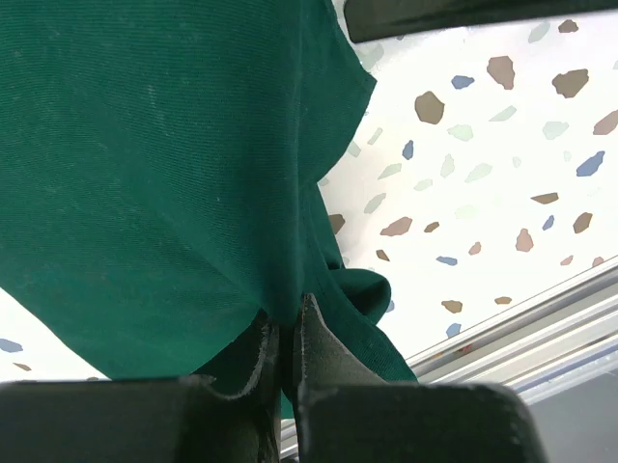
Operator: Find the distance between point (540,22) and point (347,144). Measure in millimeters. Answer in a sentence.
Robot: In the real scene, point (540,22) and point (347,144) are separated by 112 millimeters, point to point.
Operator: closest to cam between point (347,144) and point (257,245)? Answer in a sentence.
Robot: In this photo, of point (347,144) and point (257,245), the one closer to the camera is point (257,245).
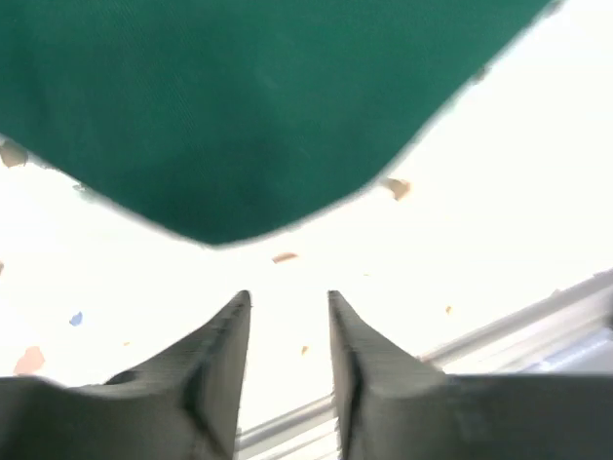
Operator: Find the distance between point (18,437) and point (542,181). Measure in millimeters. Answer in a sentence.
Robot: In the real scene, point (18,437) and point (542,181) are separated by 280 millimeters, point to point.
Operator: closest to cam between point (542,181) and point (18,437)? Answer in a sentence.
Robot: In this photo, of point (542,181) and point (18,437), the one closer to the camera is point (18,437).
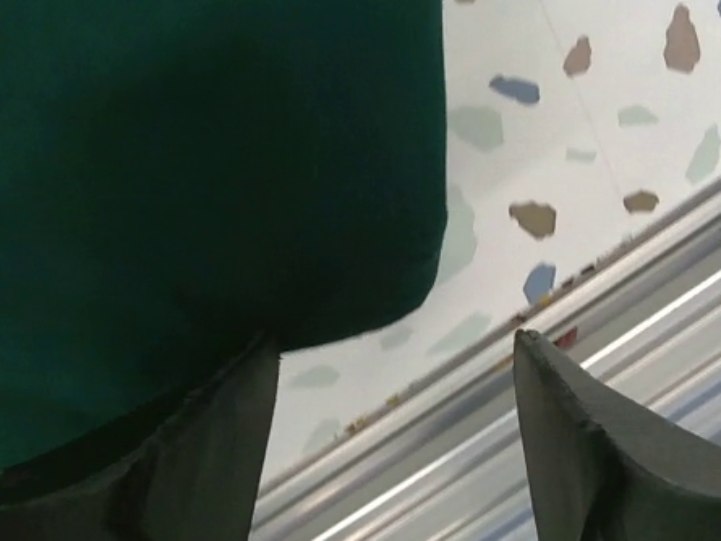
Operator: Find the distance between point (592,170) and point (569,128). Measure in millimeters. Answer in a sentence.
Robot: In the real scene, point (592,170) and point (569,128) are separated by 18 millimeters, point to point.
Operator: closest to cam between point (47,119) and point (569,128)? Answer in a sentence.
Robot: In this photo, of point (47,119) and point (569,128), the one closer to the camera is point (47,119).
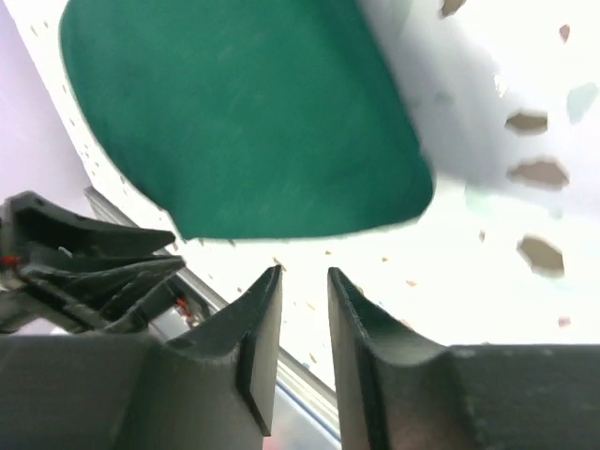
Operator: Find the distance between point (13,320) and point (86,225). Measure in millimeters. Answer in a sentence.
Robot: In the real scene, point (13,320) and point (86,225) are separated by 83 millimeters, point to point.
Operator: closest to cam between point (79,140) and point (276,113)? Answer in a sentence.
Robot: In this photo, of point (79,140) and point (276,113), the one closer to the camera is point (276,113).
